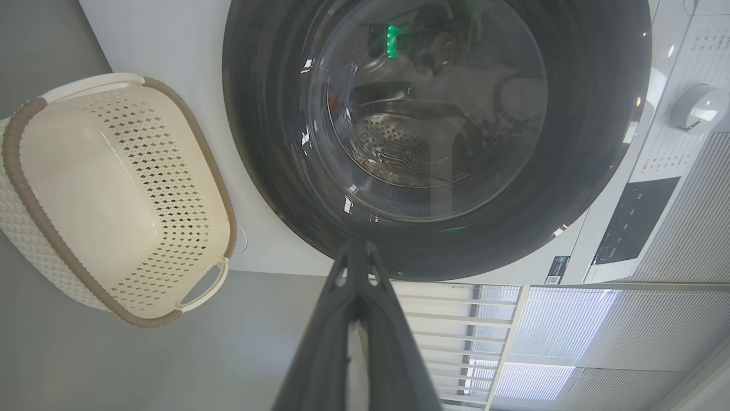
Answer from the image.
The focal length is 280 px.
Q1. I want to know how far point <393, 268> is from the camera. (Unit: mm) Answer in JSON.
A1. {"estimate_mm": 417}

